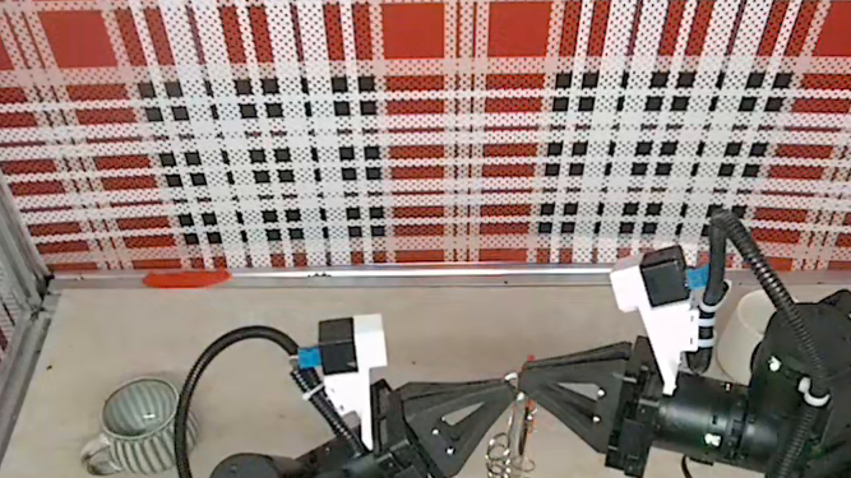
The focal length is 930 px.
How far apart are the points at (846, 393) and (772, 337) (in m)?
0.053
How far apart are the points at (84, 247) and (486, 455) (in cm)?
79.9
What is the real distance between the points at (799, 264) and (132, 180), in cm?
89.1
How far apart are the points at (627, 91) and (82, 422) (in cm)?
74.9
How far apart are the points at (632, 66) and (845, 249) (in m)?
0.418
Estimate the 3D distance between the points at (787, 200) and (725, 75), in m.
0.220
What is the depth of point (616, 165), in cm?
118.3
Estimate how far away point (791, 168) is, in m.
1.178
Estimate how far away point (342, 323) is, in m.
0.654
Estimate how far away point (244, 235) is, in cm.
126.3
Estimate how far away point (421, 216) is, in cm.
125.6
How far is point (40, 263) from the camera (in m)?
1.270
